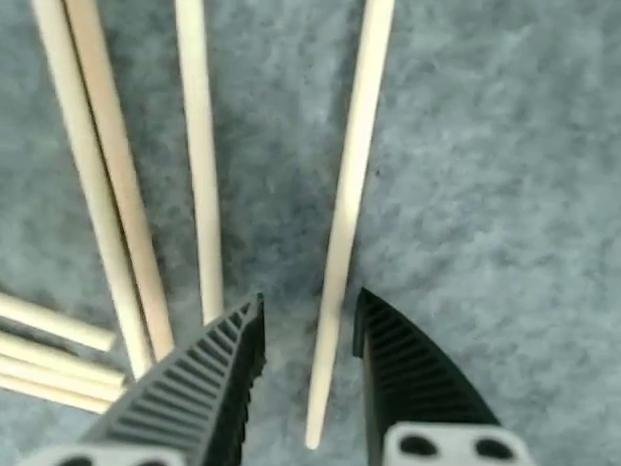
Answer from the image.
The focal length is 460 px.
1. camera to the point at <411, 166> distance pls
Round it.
11 cm
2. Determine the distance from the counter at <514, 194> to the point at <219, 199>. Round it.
7 cm
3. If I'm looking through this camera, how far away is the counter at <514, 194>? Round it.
12 cm
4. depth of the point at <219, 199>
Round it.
12 cm
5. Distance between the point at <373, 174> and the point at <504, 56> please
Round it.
4 cm
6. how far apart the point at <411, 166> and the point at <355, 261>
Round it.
3 cm
